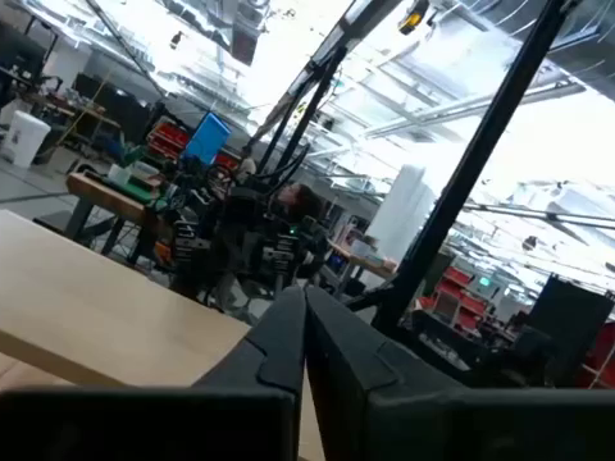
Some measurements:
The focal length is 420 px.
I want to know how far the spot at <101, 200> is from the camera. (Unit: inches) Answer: Around 62.7 in.
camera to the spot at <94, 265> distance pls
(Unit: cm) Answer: Around 35.4 cm.
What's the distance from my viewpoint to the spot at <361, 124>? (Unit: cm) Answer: Around 510.4 cm.
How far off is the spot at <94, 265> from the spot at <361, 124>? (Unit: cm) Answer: Around 499.7 cm.
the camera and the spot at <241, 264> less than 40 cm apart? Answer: No.
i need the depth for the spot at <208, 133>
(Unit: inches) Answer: Around 116.8 in.
